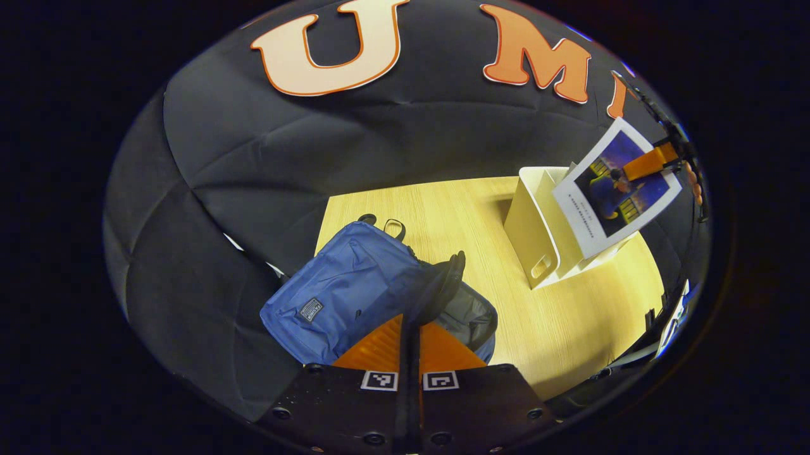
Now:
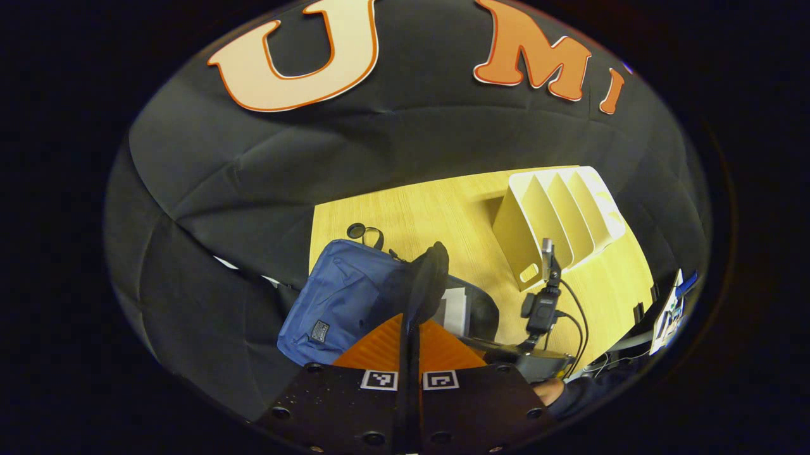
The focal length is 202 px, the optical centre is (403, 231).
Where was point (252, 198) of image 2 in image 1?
[270, 178]
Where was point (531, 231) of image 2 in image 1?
[543, 223]
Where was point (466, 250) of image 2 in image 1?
[475, 245]
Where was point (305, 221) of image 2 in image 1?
[318, 211]
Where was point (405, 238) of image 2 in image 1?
[416, 233]
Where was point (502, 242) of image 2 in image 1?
[513, 239]
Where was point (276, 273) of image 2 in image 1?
[281, 261]
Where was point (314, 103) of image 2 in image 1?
[340, 91]
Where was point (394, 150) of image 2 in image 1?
[411, 143]
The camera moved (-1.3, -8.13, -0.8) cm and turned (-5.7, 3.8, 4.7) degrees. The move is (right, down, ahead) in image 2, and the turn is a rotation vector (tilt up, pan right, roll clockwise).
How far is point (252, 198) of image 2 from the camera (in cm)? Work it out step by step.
Match in image 1: (270, 178)
Lens distortion: too large to triangulate
Depth by eye ≈ 44.3 cm
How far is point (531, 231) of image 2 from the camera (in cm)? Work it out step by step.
Match in image 1: (543, 223)
Lens distortion: too large to triangulate
Depth by eye ≈ 35.0 cm
